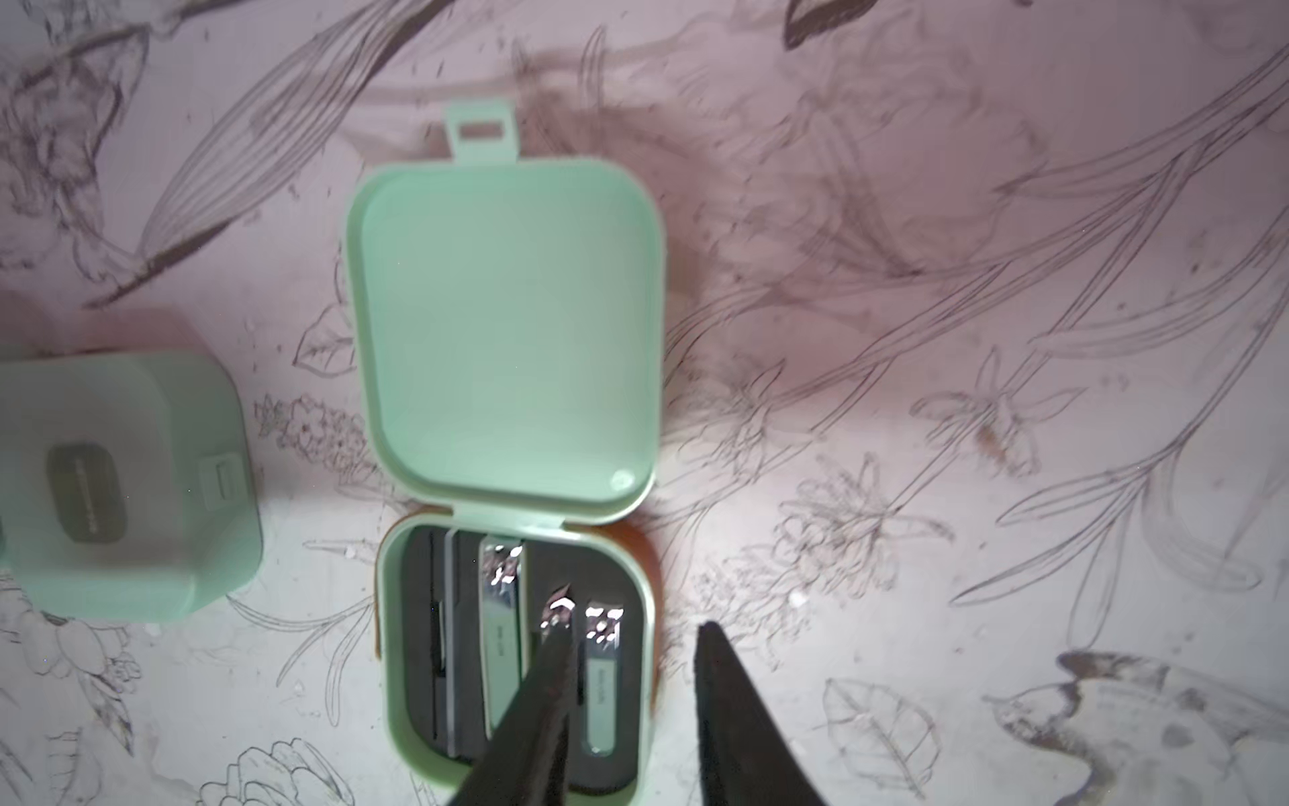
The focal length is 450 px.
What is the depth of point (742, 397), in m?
0.157
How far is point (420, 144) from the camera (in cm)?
16.9
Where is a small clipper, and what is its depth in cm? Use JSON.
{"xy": [601, 642], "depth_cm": 16.4}
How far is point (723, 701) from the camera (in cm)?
7.3
